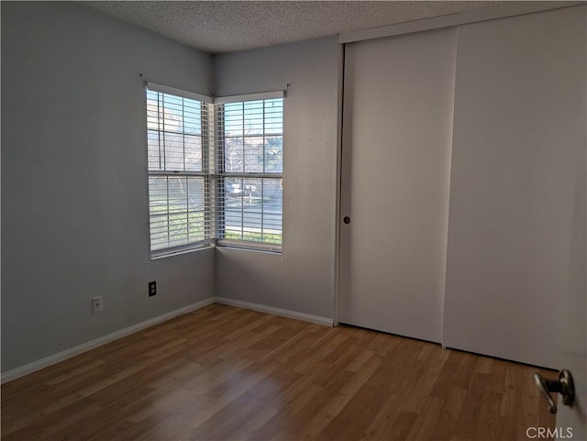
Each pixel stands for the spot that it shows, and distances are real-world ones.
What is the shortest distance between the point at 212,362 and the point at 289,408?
2.65 ft

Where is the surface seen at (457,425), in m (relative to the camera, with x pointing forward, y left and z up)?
(2.25, -0.87, -1.10)

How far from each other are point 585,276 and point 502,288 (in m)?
2.44

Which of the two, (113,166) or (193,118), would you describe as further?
(193,118)

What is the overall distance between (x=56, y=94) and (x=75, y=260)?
1153 millimetres

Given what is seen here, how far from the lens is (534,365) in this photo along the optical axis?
117 inches

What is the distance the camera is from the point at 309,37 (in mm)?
3562

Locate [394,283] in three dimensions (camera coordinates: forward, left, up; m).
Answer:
(3.49, -0.84, -0.52)

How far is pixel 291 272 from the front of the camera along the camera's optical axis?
3.93 meters

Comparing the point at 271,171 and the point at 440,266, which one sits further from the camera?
the point at 271,171

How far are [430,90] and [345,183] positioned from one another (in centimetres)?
100

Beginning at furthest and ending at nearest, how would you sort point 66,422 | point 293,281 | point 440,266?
point 293,281
point 440,266
point 66,422

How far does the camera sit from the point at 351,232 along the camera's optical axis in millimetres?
3646

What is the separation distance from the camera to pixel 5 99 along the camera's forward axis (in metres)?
2.55

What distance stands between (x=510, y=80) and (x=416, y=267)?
1512 millimetres

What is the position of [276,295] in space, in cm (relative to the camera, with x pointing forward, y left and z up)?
(402, 16, -72)

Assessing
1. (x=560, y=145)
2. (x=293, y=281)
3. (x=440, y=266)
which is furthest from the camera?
(x=293, y=281)

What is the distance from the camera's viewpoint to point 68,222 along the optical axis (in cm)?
296

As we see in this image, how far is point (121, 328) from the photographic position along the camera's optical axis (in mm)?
3408

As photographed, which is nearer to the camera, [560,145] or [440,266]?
[560,145]

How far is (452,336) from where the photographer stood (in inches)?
127

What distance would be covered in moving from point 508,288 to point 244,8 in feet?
8.90

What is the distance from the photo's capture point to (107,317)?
10.8ft
